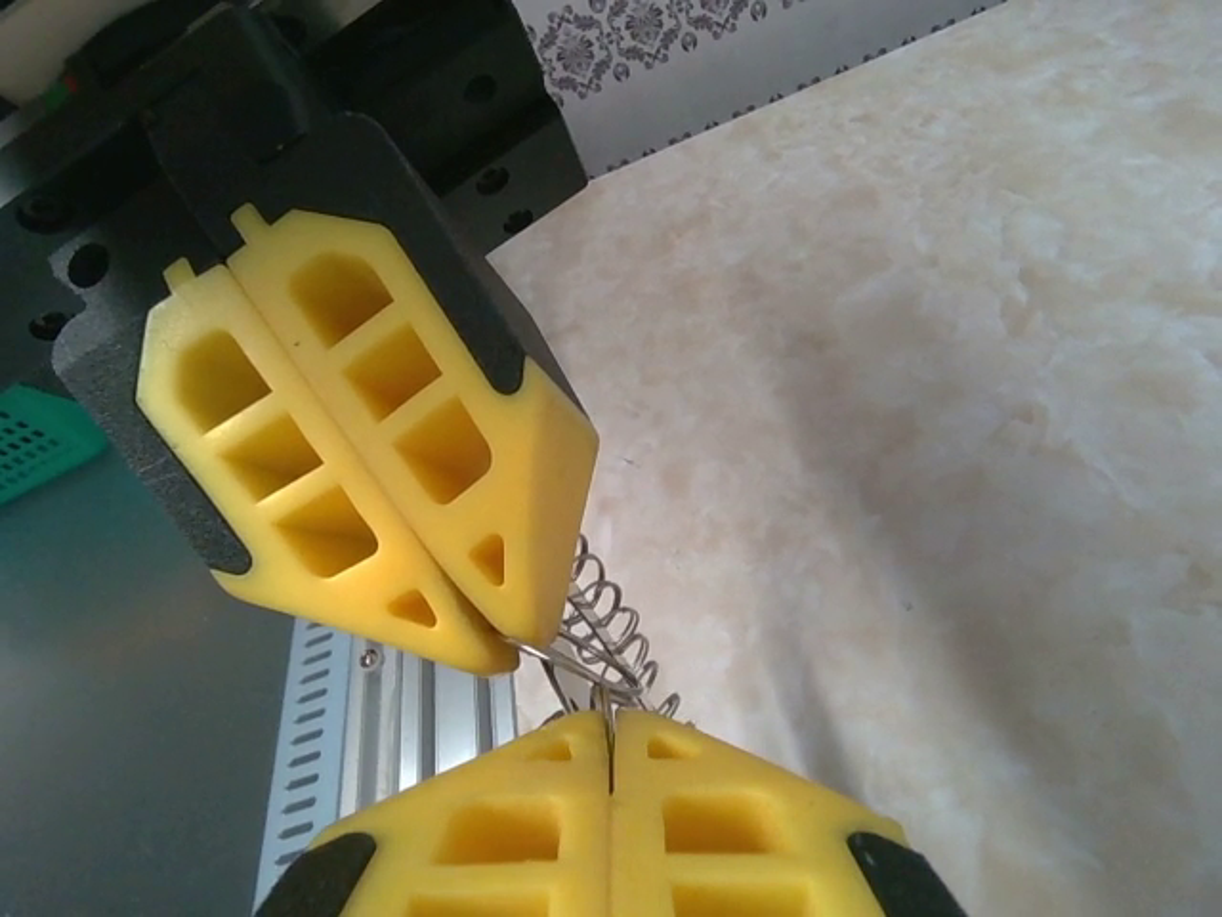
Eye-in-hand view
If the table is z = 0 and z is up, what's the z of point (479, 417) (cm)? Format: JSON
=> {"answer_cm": 23.7}
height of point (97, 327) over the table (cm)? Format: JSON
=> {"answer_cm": 25.9}
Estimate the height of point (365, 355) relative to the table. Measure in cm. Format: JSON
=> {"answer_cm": 24.7}
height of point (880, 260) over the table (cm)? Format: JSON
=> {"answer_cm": 0.0}
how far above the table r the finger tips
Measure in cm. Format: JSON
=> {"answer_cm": 20.7}
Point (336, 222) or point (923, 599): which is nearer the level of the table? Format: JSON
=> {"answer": "point (923, 599)"}
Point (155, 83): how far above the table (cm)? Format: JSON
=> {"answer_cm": 27.6}
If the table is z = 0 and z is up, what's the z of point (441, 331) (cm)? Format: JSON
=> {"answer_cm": 24.6}
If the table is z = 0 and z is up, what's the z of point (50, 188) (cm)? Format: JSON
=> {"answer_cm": 27.2}
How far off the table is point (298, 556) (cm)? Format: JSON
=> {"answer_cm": 23.2}
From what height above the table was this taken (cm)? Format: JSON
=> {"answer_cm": 29.6}
